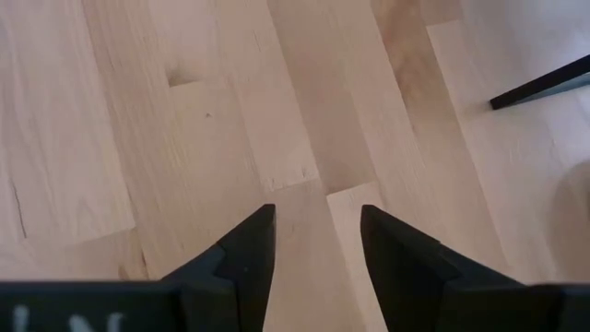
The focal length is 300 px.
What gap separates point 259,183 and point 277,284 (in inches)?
3.03

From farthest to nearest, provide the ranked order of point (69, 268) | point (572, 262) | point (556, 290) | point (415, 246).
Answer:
1. point (572, 262)
2. point (69, 268)
3. point (415, 246)
4. point (556, 290)

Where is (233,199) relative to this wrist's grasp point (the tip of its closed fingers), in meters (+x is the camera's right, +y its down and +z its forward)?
(-0.056, 0.006, 0.115)

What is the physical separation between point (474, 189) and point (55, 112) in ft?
1.108

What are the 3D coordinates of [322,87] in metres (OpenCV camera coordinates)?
(0.023, -0.066, 0.248)

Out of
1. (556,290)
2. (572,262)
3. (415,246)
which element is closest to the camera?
(556,290)

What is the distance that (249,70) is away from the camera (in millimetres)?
239

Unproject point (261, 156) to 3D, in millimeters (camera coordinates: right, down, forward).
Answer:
(-26, -8, 232)

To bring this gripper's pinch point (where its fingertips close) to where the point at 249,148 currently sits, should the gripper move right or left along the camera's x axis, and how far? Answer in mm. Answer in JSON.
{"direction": "left", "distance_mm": 45}

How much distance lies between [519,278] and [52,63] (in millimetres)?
413

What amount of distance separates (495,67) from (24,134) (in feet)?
1.290

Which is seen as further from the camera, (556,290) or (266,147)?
(266,147)

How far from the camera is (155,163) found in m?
0.217

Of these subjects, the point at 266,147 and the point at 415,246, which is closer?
the point at 415,246

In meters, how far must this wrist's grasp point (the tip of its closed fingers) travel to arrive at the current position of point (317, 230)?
0.128

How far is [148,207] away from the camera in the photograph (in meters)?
0.213

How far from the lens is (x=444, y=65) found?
10.76 inches

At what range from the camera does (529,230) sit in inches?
10.56

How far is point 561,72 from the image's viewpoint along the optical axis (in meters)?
0.214

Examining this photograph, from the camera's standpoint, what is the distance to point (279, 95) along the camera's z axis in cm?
24.1

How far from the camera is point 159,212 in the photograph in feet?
0.701

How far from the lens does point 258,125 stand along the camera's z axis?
0.769ft

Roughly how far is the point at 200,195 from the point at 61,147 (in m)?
0.101

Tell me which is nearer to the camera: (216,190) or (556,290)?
(556,290)

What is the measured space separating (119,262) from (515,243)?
324 mm

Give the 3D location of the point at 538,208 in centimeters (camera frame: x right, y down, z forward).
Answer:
(22.5, 3.9, 27.3)

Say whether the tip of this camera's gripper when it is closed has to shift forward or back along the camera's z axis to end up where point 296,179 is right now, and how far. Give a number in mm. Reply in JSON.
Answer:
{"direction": "forward", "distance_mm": 126}
